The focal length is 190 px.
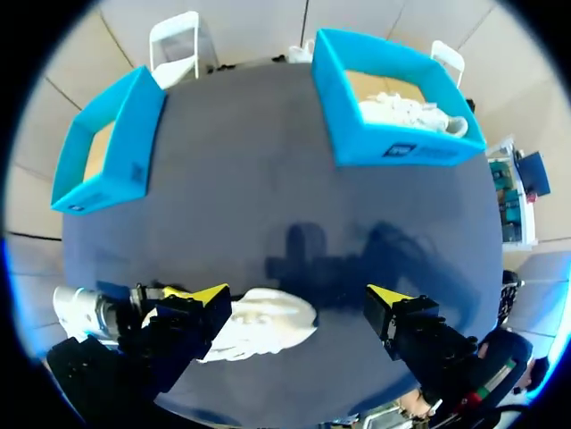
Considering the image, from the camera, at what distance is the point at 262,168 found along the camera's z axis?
1.096 feet

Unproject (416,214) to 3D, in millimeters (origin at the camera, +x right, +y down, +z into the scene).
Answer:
(255, -10, 349)

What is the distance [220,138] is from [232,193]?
0.126 m

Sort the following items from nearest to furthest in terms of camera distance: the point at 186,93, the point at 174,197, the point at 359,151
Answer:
the point at 359,151 → the point at 174,197 → the point at 186,93

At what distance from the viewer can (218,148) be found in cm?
33.2

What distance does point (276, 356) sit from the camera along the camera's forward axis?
11.55 inches

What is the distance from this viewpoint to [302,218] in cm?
32.9

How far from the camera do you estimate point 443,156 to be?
30.9 centimetres

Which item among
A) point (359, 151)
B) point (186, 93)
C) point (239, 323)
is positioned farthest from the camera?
point (186, 93)

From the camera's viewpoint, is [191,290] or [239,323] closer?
[239,323]

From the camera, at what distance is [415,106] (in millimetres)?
279

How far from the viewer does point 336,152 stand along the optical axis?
0.330 meters

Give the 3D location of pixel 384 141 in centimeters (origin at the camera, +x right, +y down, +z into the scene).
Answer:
(13.5, -12.1, 25.3)

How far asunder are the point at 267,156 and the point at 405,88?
0.473 metres

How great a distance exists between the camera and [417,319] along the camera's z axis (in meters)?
0.062

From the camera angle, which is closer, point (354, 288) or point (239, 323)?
point (239, 323)

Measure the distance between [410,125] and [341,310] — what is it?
14.87 inches

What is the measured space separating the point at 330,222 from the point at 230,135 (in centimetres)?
26.3

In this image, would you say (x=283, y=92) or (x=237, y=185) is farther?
(x=283, y=92)

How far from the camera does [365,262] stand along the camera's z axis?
1.077ft

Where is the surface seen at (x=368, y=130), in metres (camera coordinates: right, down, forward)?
(0.094, -0.120, 0.218)

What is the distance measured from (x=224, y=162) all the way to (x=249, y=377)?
0.445 meters

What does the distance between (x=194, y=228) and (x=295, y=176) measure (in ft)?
0.697
